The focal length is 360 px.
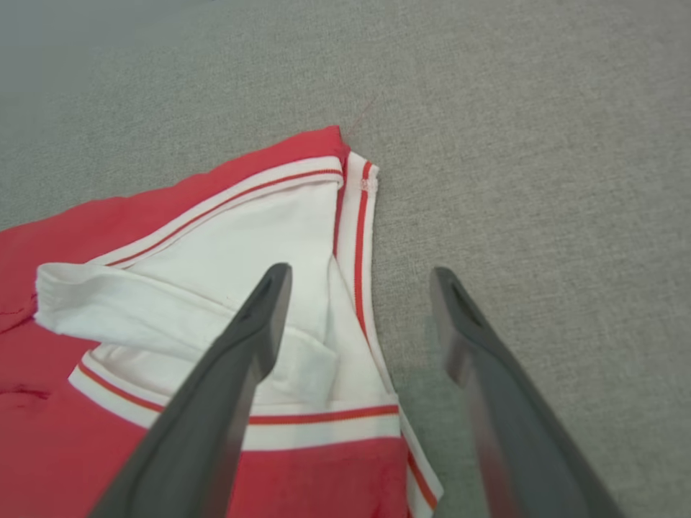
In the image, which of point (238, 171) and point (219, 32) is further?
point (219, 32)

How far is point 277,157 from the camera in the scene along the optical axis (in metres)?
0.17

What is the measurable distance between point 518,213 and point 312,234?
0.312 feet

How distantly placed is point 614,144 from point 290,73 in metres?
0.19

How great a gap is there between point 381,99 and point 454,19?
0.07 m

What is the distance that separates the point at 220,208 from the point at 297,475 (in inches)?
4.79

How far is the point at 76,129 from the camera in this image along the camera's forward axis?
262 millimetres

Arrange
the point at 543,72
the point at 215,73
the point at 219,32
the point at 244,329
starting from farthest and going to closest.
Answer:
the point at 219,32 > the point at 215,73 > the point at 543,72 > the point at 244,329

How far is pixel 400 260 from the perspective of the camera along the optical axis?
0.533 feet

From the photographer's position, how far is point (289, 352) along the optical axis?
14.2cm

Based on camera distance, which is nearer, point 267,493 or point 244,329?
point 244,329

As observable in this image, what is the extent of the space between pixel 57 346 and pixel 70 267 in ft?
0.18

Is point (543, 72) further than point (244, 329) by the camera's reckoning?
Yes

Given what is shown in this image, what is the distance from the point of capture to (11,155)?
27.6cm

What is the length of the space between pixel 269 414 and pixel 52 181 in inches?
9.05

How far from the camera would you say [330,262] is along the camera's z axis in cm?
15.8

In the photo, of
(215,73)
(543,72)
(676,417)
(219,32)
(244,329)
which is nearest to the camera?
(244,329)

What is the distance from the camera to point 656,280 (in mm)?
134

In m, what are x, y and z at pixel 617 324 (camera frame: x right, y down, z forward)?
(0.109, 0.026, 0.133)

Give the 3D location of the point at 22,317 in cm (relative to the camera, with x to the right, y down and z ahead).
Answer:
(-17.5, 3.2, 19.2)

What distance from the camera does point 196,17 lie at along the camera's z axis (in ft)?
0.94

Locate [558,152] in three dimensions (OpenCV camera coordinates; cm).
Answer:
(10.2, -5.1, 16.0)

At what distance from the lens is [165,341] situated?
0.497 ft
